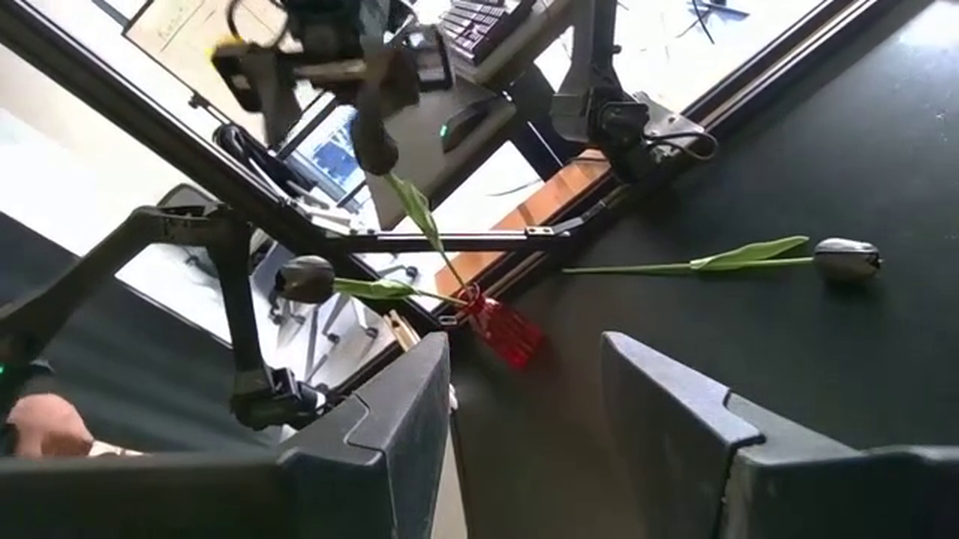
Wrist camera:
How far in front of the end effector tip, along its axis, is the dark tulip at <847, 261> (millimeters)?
The dark tulip at <847, 261>: 275 mm.
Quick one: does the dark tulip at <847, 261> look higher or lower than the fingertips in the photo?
The dark tulip at <847, 261> is higher in the photo.
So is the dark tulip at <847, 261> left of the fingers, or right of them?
Right.
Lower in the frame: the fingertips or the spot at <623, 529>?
In the frame, the spot at <623, 529> appears lower than the fingertips.
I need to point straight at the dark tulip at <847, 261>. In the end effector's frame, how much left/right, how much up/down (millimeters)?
It's 280 mm to the right and 76 mm down in the gripper's frame.
